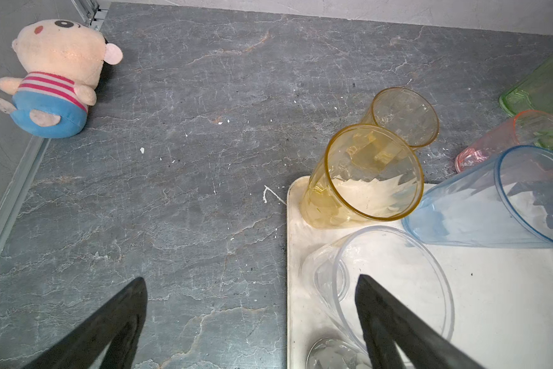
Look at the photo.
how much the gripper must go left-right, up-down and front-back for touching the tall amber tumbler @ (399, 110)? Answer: right 20.9 centimetres, then up 2.6 centimetres, then forward 23.3 centimetres
